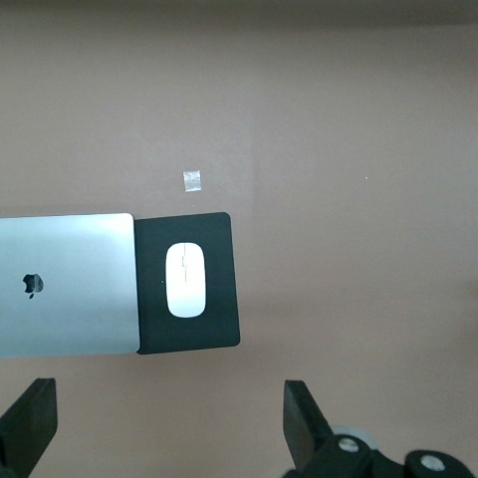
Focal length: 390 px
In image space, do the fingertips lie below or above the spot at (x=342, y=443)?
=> In the frame, the fingertips are above the spot at (x=342, y=443).
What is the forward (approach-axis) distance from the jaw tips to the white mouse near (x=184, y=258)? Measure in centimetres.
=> The white mouse near (x=184, y=258) is 42.1 centimetres ahead.
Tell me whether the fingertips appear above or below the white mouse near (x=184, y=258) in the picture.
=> The fingertips appear below the white mouse near (x=184, y=258) in the picture.
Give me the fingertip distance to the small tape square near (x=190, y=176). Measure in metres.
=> 0.448 metres away.
